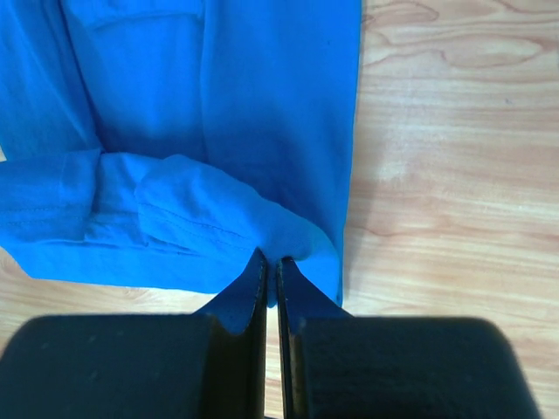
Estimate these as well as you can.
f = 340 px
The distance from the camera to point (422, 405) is 0.029 meters.
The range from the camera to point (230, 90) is 0.193 meters.
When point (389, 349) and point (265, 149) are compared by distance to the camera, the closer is point (389, 349).
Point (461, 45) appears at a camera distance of 0.164 meters.
